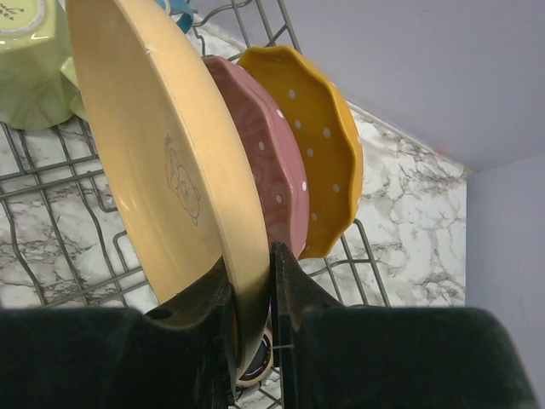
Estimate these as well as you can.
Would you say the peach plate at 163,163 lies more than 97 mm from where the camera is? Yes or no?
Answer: yes
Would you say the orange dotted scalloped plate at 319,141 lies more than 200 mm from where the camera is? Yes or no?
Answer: yes
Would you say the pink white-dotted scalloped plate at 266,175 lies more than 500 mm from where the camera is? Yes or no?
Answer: no
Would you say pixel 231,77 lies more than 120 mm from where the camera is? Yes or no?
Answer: yes
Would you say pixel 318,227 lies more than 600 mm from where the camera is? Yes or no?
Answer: no
